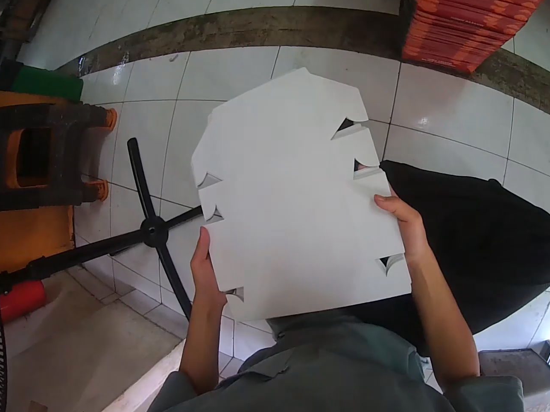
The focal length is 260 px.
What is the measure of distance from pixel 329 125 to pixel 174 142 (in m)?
0.523

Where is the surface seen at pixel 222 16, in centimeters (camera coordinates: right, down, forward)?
(-18.6, -55.8, 62.0)

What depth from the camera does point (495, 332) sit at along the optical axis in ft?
1.489

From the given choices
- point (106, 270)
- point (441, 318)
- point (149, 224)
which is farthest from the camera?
point (106, 270)

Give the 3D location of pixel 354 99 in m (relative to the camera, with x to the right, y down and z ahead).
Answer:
(0.099, -0.140, 0.310)

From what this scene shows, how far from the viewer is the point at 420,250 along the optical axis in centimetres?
29.2

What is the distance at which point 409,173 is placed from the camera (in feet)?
1.501

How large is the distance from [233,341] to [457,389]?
2.136 feet

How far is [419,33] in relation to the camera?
1.098ft

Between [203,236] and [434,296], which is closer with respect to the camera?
[434,296]

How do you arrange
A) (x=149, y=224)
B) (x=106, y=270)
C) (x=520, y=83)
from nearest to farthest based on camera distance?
(x=520, y=83) < (x=149, y=224) < (x=106, y=270)

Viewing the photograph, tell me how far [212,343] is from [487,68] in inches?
32.21

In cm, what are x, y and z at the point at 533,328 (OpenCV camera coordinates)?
(70.3, 35.0, 39.4)

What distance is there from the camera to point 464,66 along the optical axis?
1.298ft

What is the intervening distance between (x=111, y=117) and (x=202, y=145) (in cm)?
63.8

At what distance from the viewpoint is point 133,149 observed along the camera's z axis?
29.06 inches

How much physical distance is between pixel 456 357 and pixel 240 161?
0.427 m

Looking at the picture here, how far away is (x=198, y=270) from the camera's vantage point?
0.381 metres

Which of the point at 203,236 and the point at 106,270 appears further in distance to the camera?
the point at 106,270

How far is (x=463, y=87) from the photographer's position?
17.09 inches

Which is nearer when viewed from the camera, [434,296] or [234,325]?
[434,296]

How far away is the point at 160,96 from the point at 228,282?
24.37 inches

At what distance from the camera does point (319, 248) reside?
34.5 cm
